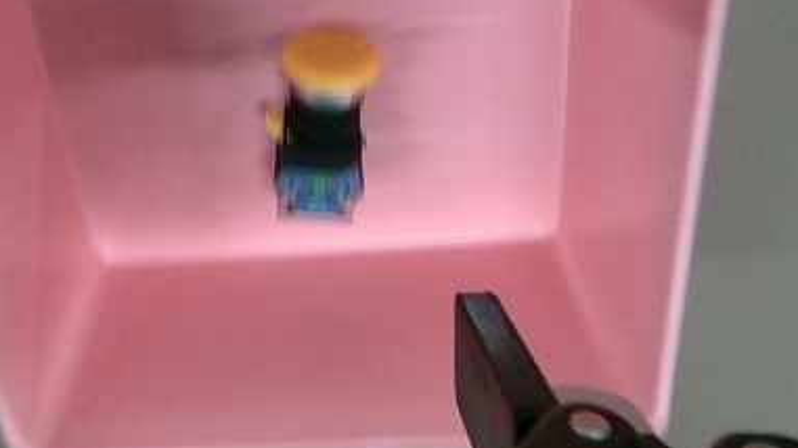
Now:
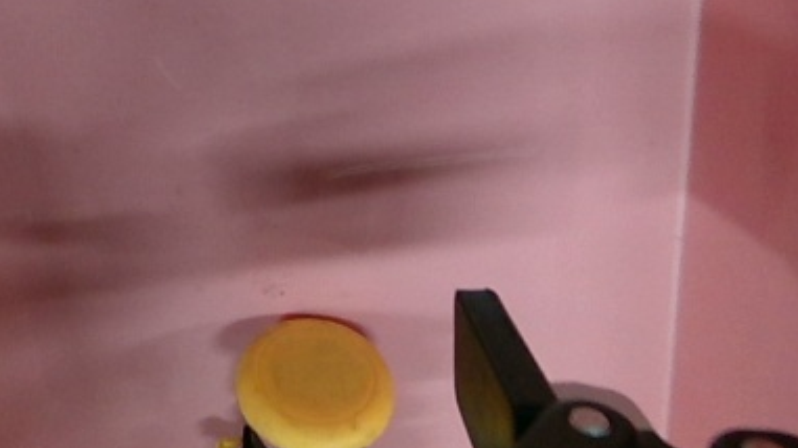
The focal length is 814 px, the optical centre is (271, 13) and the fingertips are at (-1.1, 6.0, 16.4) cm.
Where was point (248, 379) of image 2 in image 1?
[289, 54]
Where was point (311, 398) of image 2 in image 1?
[328, 61]
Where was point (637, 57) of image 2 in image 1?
out of view
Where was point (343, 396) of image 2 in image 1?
[348, 60]
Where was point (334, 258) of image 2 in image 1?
out of view
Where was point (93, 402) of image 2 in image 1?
[188, 93]
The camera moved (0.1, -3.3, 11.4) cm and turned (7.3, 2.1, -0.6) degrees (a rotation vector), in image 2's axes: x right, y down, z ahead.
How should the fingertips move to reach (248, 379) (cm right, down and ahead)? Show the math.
Match in image 1: (289, 54)
Lens distortion: small
Corrected for the turn = (289, 54) rotated by (-7.3, -2.1, 0.6) degrees = (258, 159)
Disparity in y = 159 - 379 = -220 px
Pixels from centre = 159 - 13 = 146 px
Depth = (focal length × move down - pixels from centre × move ahead) / disparity = (814 × (-3.3) - 146 × 11.4) / (-220) = (-2686.2 - 1664.4) / (-220) = -4350.6 / (-220) = 19.8 cm
Right of the camera = (x - centre x) × depth / focal length = (248 - 271) × 19.8 / 814 = -0.6 cm
Down from the camera = (y - centre y) × depth / focal length = (379 - 13) × 19.8 / 814 = 8.9 cm
Offset = (right, down, depth) - fingertips = (-0.6, 8.9, 19.8) - (-1.1, 6.0, 16.4) = (0.5, 2.9, 3.4) cm
Would closing now pinch that exact spot? no
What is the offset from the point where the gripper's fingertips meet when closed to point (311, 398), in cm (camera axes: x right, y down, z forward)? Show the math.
Match in image 1: (328, 61)
Lens distortion: small
Corrected for the turn = (328, 61) rotated by (-7.3, -2.1, 0.6) degrees = (298, 167)
Disparity in y = 167 - 398 = -231 px
Pixels from centre = 167 - 13 = 154 px
Depth = (focal length × move down - pixels from centre × move ahead) / disparity = (814 × (-3.3) - 154 × 11.4) / (-231) = (-2686.2 - 1755.6) / (-231) = -4441.8 / (-231) = 19.2 cm
Right of the camera = (x - centre x) × depth / focal length = (311 - 271) × 19.2 / 814 = 0.9 cm
Down from the camera = (y - centre y) × depth / focal length = (398 - 13) × 19.2 / 814 = 9.1 cm
Offset = (right, down, depth) - fingertips = (0.9, 9.1, 19.2) - (-1.1, 6.0, 16.4) = (2.0, 3.1, 2.8) cm
Would closing now pinch that exact spot? no
